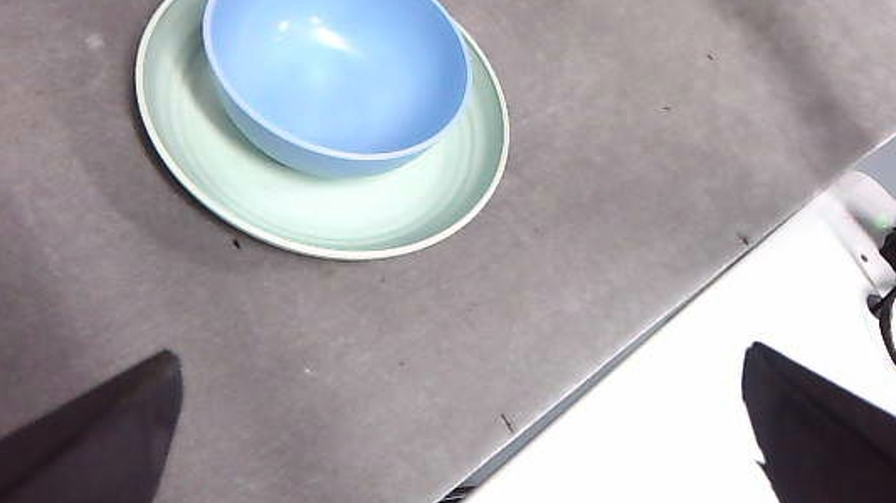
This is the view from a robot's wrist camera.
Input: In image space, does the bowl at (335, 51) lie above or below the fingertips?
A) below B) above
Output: B
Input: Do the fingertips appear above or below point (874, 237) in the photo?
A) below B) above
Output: A
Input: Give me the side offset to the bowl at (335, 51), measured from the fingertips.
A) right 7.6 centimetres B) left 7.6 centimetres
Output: B
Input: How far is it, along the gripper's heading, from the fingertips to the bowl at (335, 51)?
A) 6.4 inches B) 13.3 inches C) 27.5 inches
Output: B
